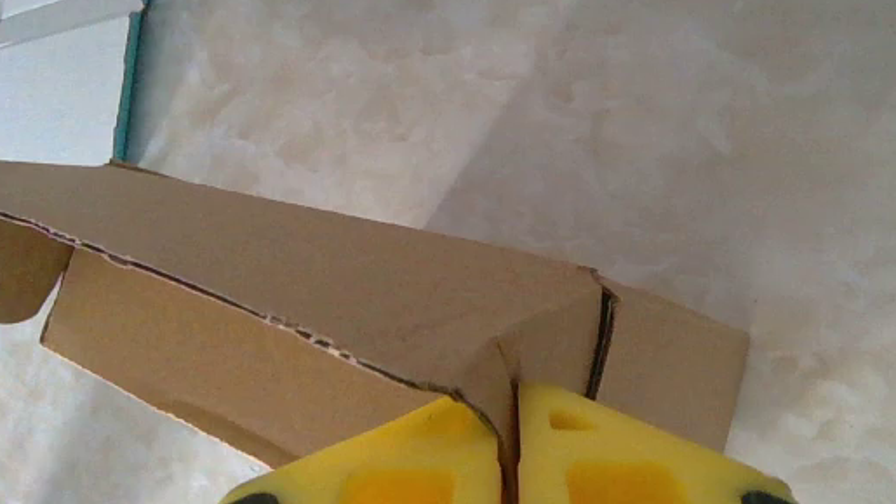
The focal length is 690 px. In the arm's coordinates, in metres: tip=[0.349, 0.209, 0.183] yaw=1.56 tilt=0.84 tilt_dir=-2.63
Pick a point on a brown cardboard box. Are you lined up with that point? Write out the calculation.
Brown cardboard box: pixel (399, 317)
Where the gripper would land if lowered vertically: (651, 390)
Error right in the image ≈ -0.013 m
Error up in the image ≈ 0.014 m
Image right, in the arm's axes = (cos(yaw), sin(yaw)) = (cos(1.56), sin(1.56)) = (0.011, 1.000)
Image up, in the arm's axes = (-sin(yaw), cos(yaw)) = (-1.000, 0.011)
Move = error right * image right + error up * image up = -0.013 * (0.011, 1.000) + 0.014 * (-1.000, 0.011) = (-0.014, -0.013) m
New position = tip + move = (0.349, 0.209) + (-0.014, -0.013) = (0.335, 0.196) m
Length of the move = sqrt((-0.014)^2 + (-0.013)^2) = 0.019 m
Lined up (within 0.02 m)? 0.019 < 0.02, so yes
